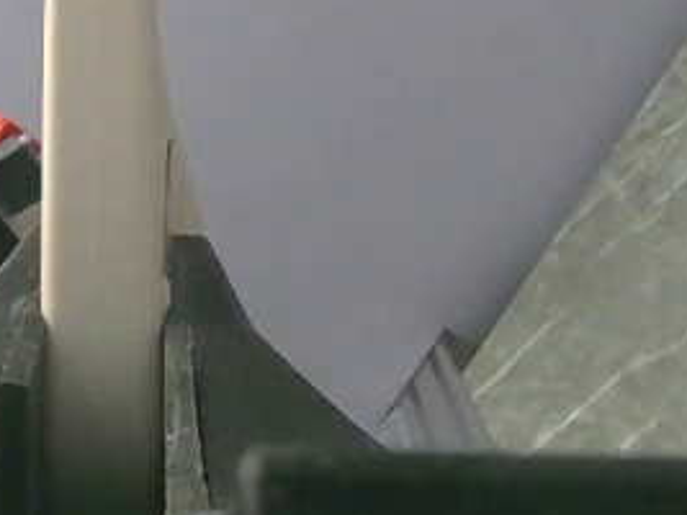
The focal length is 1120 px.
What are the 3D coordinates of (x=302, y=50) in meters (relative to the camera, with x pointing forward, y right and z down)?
(0.770, -0.030, -0.144)

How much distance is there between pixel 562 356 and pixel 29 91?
1.287 feet

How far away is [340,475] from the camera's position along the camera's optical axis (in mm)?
35

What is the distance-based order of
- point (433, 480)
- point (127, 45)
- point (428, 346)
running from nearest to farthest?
point (433, 480), point (127, 45), point (428, 346)

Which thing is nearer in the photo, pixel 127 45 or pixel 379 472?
pixel 379 472

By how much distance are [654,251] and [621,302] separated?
37mm

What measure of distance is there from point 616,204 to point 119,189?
0.677 m

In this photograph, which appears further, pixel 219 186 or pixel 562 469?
pixel 219 186

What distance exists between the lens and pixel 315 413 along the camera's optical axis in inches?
3.45

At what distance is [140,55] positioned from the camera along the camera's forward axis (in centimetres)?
11.2

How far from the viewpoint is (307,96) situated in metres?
0.785

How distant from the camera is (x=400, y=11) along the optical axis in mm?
768

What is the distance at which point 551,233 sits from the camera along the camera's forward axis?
857 millimetres

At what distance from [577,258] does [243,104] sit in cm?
24.6

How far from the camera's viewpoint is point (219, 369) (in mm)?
97

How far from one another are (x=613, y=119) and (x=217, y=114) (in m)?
0.281

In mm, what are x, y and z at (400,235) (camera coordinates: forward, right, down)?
(843, 38, -18)

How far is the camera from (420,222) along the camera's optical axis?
84.1 cm

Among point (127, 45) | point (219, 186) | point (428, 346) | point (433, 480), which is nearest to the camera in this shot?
point (433, 480)

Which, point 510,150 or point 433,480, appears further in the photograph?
point 510,150

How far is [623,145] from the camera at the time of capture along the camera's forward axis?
30.58 inches

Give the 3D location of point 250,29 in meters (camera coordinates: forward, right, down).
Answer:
(0.758, -0.065, -0.157)

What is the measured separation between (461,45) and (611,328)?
216 millimetres
